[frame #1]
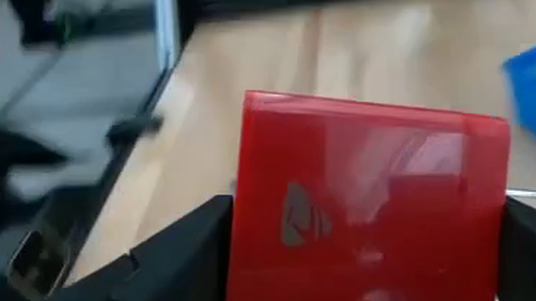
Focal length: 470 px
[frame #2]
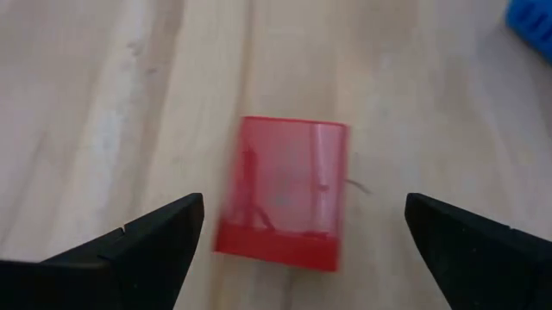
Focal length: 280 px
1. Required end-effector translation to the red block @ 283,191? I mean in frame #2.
Left 0.8 cm; up 1.1 cm; back 1.0 cm
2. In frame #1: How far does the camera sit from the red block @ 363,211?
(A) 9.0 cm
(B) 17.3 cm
A
